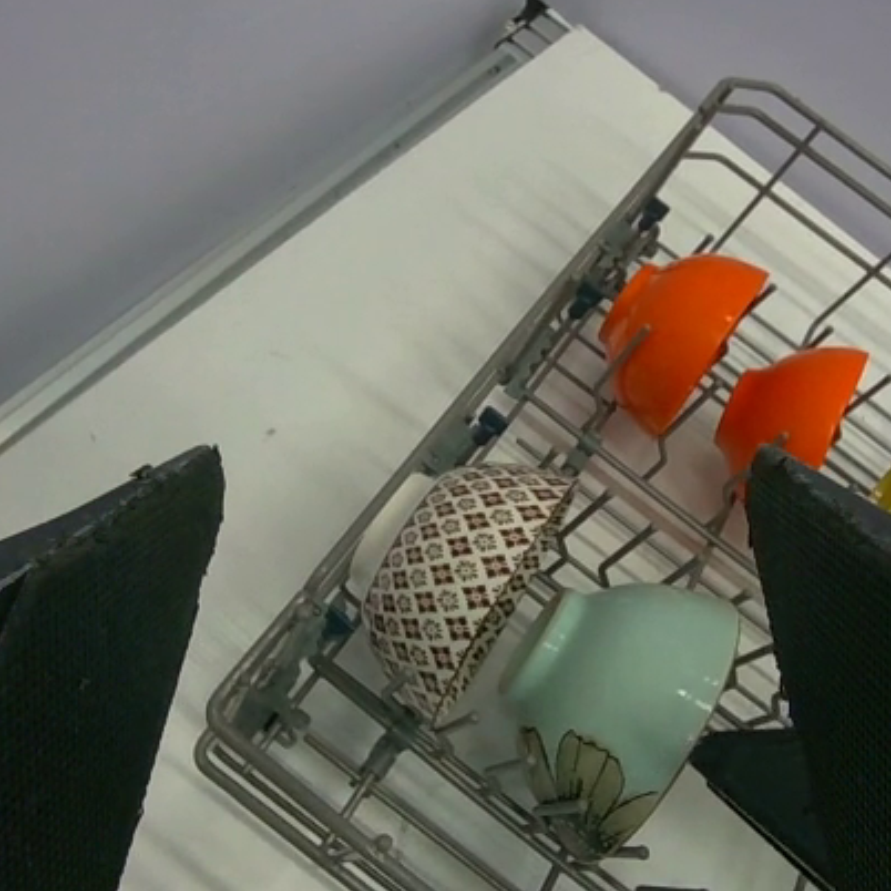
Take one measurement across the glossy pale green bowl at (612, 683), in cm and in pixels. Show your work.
True span ≈ 9.4 cm
Opposite edges: (548, 803), (664, 586)
Span in pixels = √((664 − 548)² + (803 − 586)²) = 246 px
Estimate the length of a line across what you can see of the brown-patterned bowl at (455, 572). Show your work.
True span ≈ 9.3 cm
Opposite edges: (391, 679), (518, 466)
Span in pixels = √((518 − 391)² + (679 − 466)²) = 248 px
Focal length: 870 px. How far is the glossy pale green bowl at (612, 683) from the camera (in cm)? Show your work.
Distance = focal length × true span / span in pixels = 870 × 9.4 / 246 = 33.2 cm
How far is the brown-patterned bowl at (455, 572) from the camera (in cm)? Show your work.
Distance = focal length × true span / span in pixels = 870 × 9.3 / 248 = 32.6 cm
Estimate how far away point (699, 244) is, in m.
0.639
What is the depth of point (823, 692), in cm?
10.8
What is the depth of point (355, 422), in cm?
48.5
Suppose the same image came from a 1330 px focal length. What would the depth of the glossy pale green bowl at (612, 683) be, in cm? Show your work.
Distance = focal length × true span / span in pixels = 1330 × 9.4 / 246 = 50.8 cm
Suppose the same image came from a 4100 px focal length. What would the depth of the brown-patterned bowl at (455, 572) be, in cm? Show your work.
Distance = focal length × true span / span in pixels = 4100 × 9.3 / 248 = 153.8 cm
